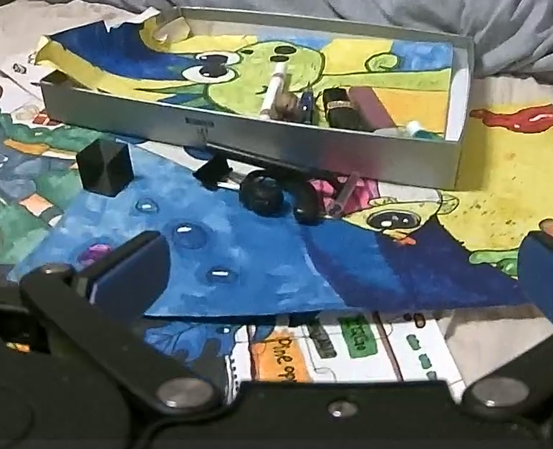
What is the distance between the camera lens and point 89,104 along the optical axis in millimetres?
406

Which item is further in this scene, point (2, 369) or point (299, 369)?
point (299, 369)

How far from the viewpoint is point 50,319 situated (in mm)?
79

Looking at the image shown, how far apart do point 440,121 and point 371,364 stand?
25.5 centimetres

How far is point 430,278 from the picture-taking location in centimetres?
26.4

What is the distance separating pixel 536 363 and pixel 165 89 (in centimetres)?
45.6

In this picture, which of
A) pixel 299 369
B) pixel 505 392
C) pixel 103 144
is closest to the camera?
pixel 505 392

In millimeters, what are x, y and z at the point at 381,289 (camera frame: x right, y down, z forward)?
(51, 33, 261)

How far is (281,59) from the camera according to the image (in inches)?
21.06

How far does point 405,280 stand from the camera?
0.265 meters

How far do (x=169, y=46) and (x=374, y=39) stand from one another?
0.232m

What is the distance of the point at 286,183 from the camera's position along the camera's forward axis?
0.345 meters

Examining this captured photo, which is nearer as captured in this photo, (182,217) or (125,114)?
(182,217)

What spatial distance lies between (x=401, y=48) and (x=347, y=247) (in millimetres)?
316

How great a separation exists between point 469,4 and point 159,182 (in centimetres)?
36.2

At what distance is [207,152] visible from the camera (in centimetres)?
38.9

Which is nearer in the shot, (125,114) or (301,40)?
(125,114)

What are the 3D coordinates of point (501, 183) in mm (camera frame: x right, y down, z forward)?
(151, -24, 339)

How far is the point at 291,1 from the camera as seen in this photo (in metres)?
0.562

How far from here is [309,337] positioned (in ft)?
0.808

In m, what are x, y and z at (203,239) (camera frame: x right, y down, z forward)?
(-0.043, 0.009, 0.310)

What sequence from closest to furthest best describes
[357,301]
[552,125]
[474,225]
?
[357,301] < [474,225] < [552,125]

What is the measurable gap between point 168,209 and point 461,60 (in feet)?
1.125
